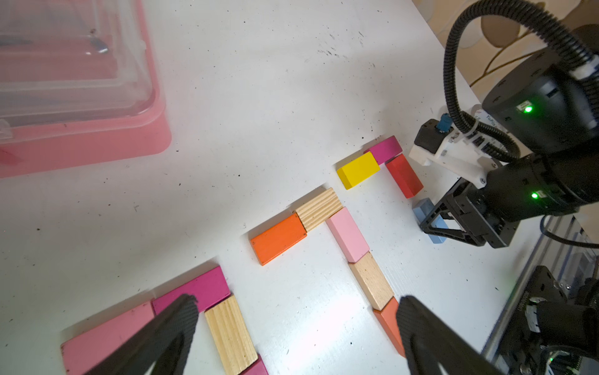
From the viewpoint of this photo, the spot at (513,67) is 18 in away.
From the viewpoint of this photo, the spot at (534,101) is 6 in away.
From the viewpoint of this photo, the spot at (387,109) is 14 in away.
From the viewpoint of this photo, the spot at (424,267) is 12 in away.
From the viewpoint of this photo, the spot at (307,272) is 10 in away.
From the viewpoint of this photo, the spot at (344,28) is 15 in away.
